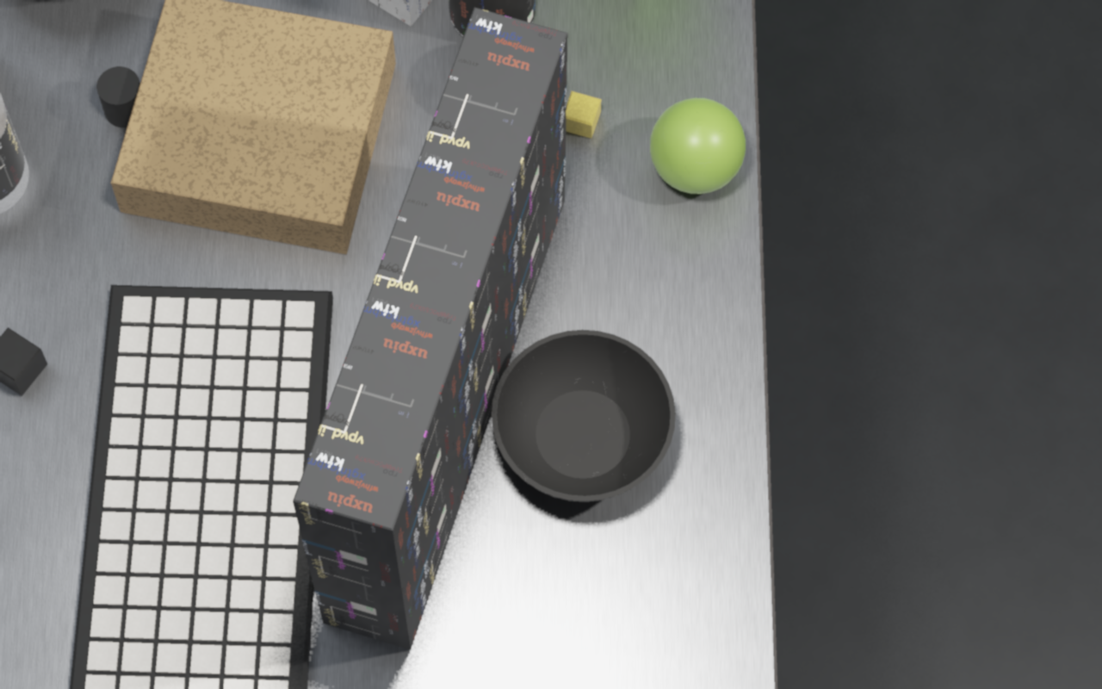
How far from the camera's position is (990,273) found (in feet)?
7.952

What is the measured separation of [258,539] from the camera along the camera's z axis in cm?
153.0

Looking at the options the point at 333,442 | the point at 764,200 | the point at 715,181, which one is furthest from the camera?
the point at 764,200

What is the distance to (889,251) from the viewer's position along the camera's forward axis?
2432 mm

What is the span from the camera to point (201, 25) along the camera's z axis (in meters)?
1.631

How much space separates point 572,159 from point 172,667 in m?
0.391

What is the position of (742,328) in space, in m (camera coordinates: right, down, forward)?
(0.113, -0.009, 1.600)

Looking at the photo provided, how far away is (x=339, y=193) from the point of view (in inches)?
62.50

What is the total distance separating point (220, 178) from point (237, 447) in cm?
16.1

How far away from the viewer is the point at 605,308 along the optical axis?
1.604 metres

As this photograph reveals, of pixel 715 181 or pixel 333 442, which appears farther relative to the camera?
pixel 715 181

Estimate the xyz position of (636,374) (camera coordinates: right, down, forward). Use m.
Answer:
(0.049, 0.017, 1.566)

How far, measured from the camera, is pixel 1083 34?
8.265 feet

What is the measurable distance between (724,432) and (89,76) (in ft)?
1.469

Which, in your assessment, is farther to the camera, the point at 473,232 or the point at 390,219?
the point at 390,219

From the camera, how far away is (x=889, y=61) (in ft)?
8.226

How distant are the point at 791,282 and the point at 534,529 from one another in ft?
2.989
